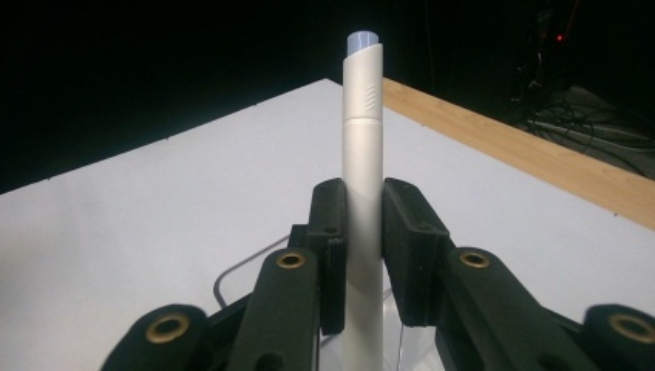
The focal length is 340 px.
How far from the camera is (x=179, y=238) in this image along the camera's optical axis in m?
0.287

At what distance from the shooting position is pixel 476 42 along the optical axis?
1.302 metres

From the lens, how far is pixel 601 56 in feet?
4.819

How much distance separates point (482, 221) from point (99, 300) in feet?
0.987

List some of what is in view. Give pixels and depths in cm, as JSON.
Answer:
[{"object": "pen", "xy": [363, 163], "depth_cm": 8.8}]

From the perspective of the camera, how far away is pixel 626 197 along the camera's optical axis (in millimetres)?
298

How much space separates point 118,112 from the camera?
0.521 meters

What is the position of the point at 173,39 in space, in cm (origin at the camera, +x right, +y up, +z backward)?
(-24.9, 23.7, -54.4)

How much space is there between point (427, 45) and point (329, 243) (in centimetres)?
147.5

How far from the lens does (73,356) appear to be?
8.35 inches

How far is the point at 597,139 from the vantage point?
1517 mm

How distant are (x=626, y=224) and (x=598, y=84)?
1.676 m

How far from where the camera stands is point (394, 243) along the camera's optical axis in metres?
0.081

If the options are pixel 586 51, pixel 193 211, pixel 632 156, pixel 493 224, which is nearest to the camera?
pixel 493 224

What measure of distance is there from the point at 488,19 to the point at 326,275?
1.470 m

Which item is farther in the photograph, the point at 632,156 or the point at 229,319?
the point at 632,156

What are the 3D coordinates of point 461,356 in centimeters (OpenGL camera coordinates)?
(2.5, -3.2, -6.2)

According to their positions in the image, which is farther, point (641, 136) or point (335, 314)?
point (641, 136)
